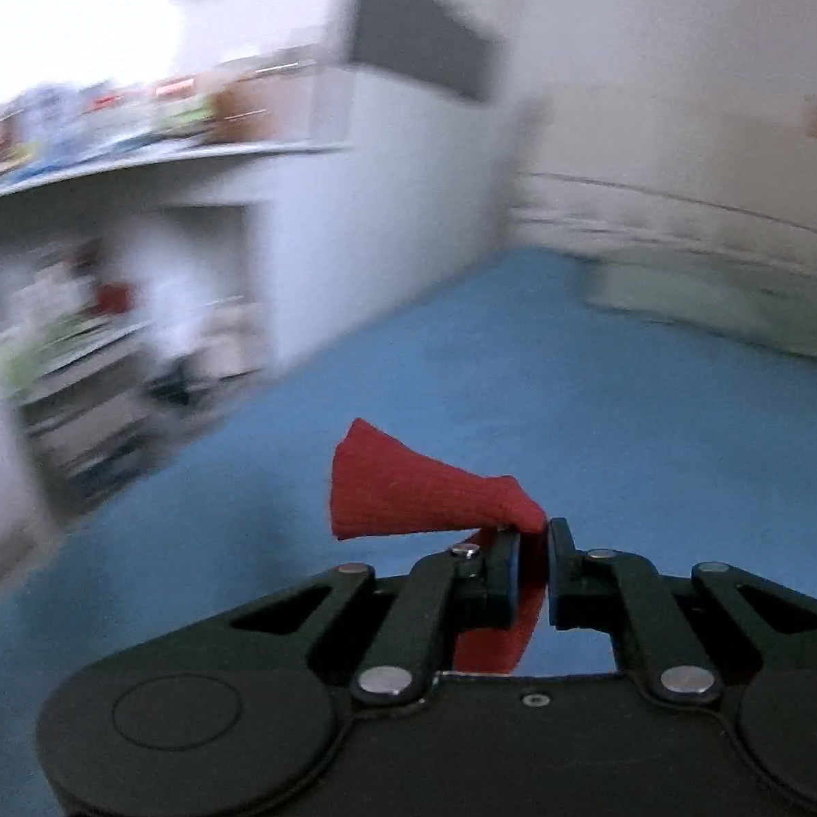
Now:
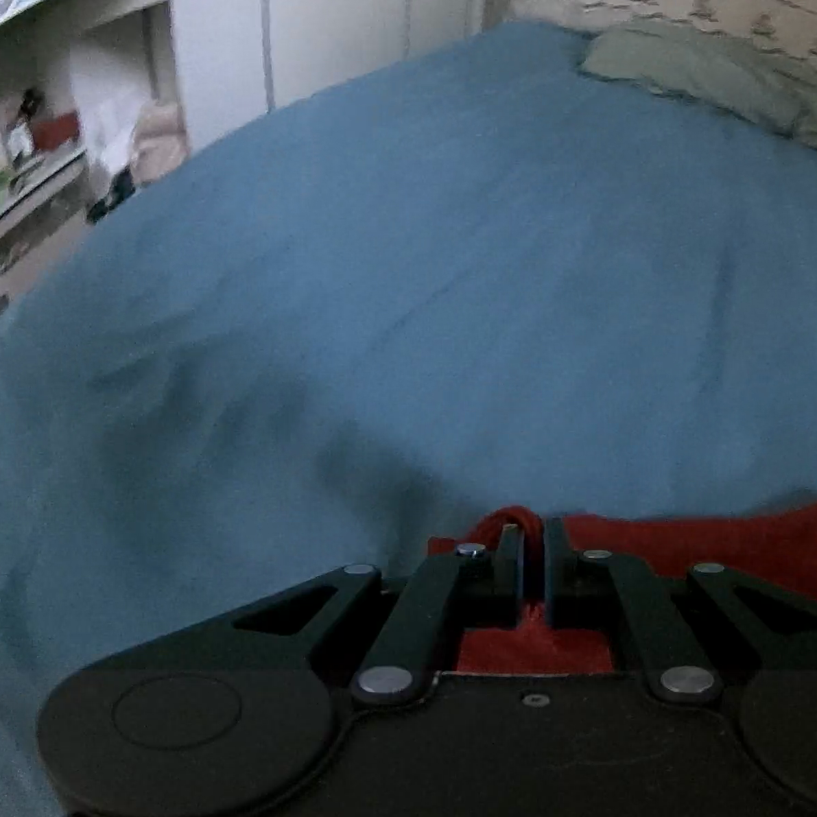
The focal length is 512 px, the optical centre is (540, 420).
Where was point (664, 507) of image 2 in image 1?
hidden
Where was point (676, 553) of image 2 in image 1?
hidden
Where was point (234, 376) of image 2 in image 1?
hidden
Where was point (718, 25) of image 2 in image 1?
[699, 243]
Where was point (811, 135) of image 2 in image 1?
[787, 341]
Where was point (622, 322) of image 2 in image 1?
[712, 538]
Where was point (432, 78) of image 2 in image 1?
[492, 322]
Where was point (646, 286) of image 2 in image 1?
[717, 510]
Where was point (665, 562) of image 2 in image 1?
hidden
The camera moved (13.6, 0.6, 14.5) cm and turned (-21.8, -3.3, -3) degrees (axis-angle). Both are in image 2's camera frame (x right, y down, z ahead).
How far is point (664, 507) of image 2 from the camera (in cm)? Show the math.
Match in image 1: hidden, so can't triangulate
Estimated depth ≈ 22.7 cm
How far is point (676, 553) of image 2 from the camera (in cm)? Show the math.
Match in image 1: hidden, so can't triangulate
Estimated depth ≈ 20.1 cm
